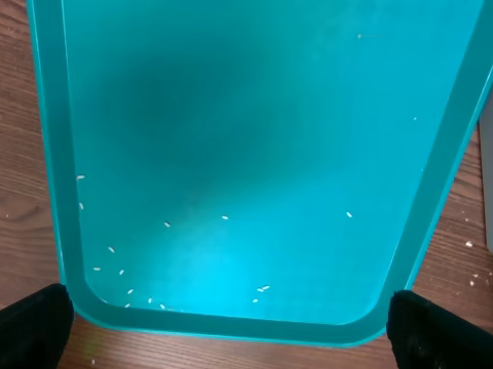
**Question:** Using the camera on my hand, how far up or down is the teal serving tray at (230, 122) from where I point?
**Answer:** up 0.006 meters

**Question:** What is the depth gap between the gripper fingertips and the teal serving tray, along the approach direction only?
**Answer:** 0.170 meters

